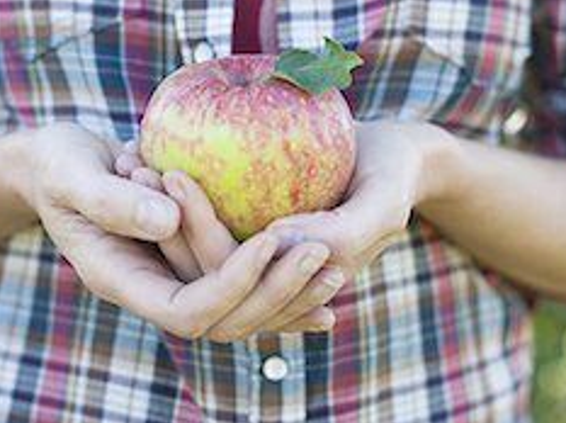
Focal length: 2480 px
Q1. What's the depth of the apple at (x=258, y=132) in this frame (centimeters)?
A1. It's about 93.8 cm away.

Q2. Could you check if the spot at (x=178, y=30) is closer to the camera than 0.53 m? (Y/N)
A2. N

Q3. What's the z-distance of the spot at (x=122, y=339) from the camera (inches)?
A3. Roughly 40.5 in from the viewpoint.

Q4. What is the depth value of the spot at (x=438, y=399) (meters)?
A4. It's 1.058 m away.

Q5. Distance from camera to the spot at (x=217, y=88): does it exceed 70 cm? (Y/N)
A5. Y

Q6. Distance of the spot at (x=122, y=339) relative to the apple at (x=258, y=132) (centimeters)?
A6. ~13.5 cm

